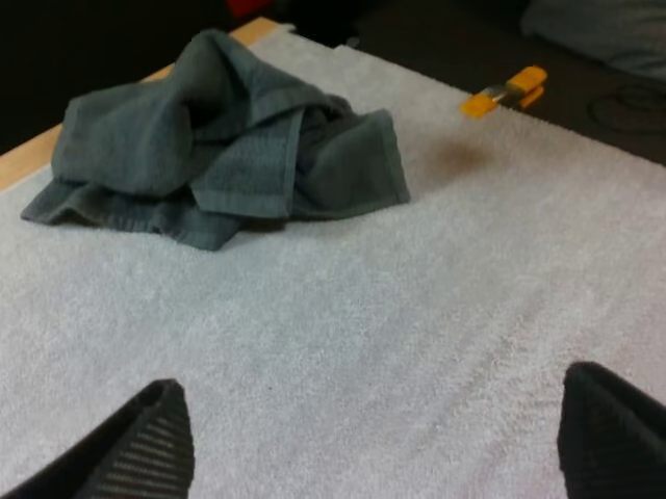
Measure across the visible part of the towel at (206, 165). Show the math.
Physical size ≈ 16.6 cm
Edges: (180, 56), (224, 241)
Size in pixels = sqrt((224 - 180)^2 + (241 - 56)^2) = 190 px
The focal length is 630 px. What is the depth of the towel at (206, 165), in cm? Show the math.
Depth = focal length * physical size / size in pixels = 630 * 16.6 / 190 = 55.0 cm
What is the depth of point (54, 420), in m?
0.42
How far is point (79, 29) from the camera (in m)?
0.75
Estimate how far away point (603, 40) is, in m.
1.17
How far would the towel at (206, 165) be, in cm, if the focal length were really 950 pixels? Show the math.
Depth = focal length * physical size / size in pixels = 950 * 16.6 / 190 = 83.0 cm
